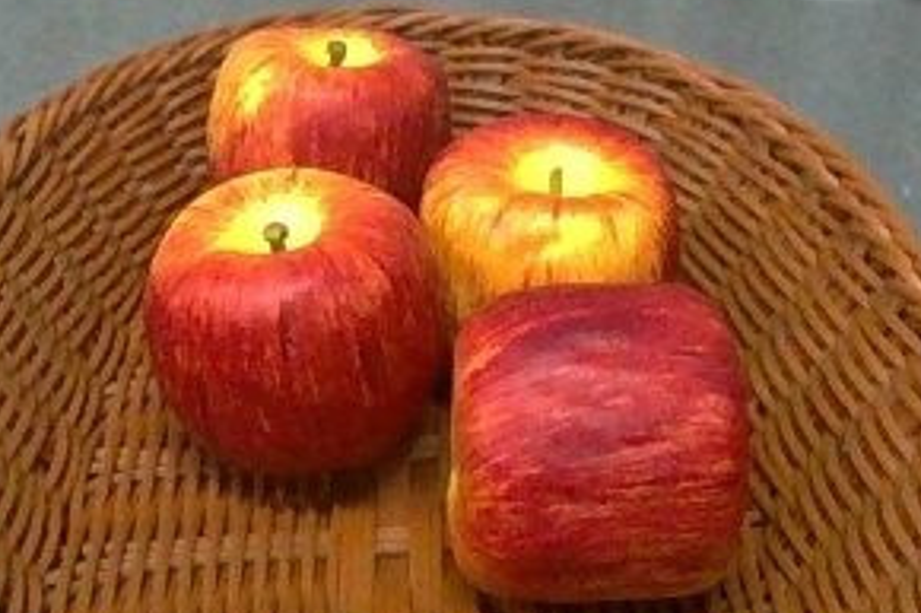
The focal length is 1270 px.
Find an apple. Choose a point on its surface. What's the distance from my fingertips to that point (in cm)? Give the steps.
Where the fingertips would meet: pixel (481, 489), depth: about 10.2 cm
Apple: pixel (601, 427), depth: about 24.5 cm
Forward = object depth - fingertip depth = 24.5 - 10.2 = 14.3 cm
Right of the fingertips: about 3.6 cm
Down from the fingertips: about 1.8 cm
Distance = sqrt(forward^2 + right^2 + down^2) = sqrt(14.3^2 + 3.6^2 + 1.8^2) = 14.9 cm
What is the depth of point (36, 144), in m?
0.353
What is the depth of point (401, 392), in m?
0.291
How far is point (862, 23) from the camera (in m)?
0.620
